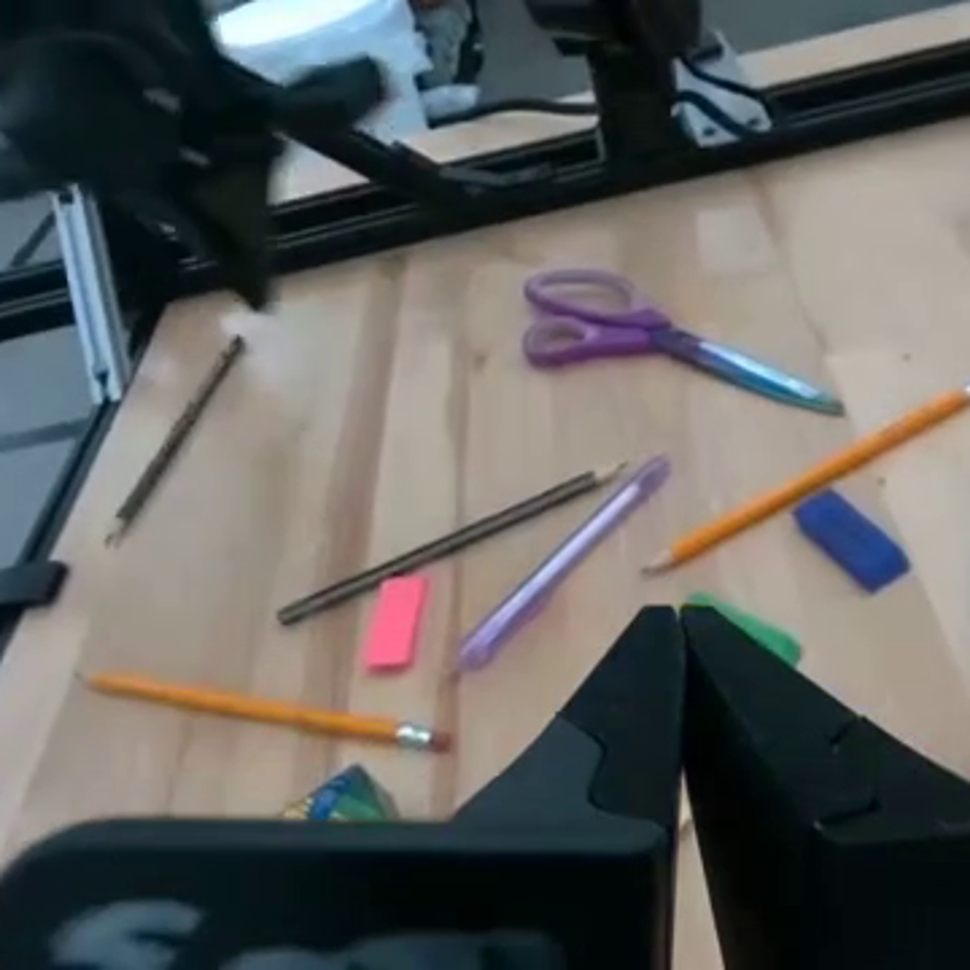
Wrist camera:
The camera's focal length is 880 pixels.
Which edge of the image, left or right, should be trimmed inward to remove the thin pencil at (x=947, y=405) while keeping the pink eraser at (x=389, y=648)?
right
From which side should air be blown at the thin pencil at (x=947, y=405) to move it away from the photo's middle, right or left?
left
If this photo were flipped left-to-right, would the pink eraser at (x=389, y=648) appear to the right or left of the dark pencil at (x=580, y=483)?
right
